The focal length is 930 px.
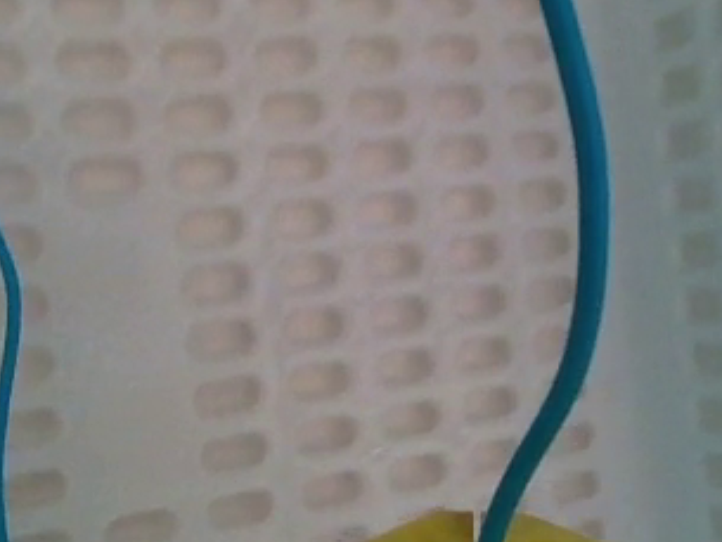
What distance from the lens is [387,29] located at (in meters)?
0.17

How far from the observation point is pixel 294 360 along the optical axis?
6.36 inches

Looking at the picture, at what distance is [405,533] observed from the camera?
0.09 metres

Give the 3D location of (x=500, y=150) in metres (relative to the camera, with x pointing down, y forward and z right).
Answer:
(-0.023, 0.172, 0.026)

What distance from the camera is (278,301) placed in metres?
0.16

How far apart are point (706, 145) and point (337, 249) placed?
0.226 feet

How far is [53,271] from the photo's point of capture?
0.494 feet

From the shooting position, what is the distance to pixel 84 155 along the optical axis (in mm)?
152

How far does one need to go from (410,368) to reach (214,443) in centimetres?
3.6

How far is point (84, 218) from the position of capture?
0.15m

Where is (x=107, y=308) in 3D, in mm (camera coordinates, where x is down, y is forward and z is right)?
(6, 153, -40)

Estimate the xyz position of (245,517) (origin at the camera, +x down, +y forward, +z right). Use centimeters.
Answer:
(4.0, 15.9, -1.9)

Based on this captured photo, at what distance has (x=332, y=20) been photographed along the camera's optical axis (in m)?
0.16

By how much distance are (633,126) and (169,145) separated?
8.5 centimetres

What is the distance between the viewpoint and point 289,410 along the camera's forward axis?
0.16 metres

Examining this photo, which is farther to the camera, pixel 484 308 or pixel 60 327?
pixel 484 308

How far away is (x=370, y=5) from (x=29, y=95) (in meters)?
0.06

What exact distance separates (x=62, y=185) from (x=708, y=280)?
112mm

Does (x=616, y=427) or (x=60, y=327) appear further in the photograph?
(x=616, y=427)

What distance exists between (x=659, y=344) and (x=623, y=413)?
1.5 cm

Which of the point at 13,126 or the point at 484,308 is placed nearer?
the point at 13,126
